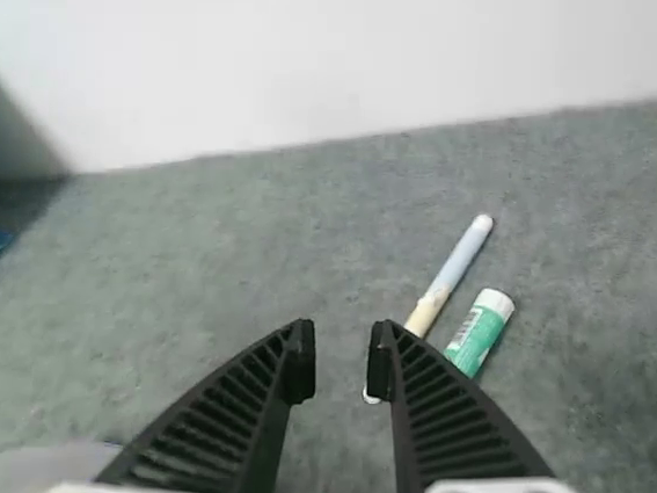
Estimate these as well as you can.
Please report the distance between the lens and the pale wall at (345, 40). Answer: approx. 402 millimetres
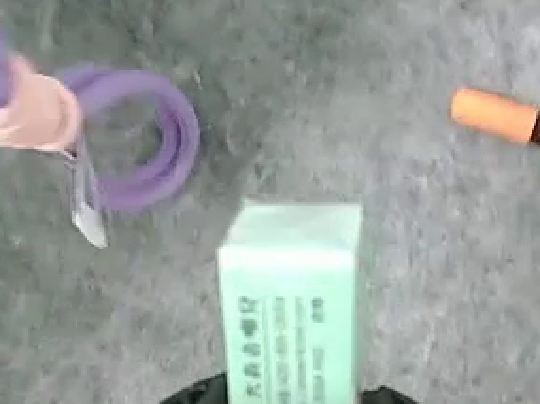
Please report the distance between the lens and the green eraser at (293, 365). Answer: approx. 113 millimetres
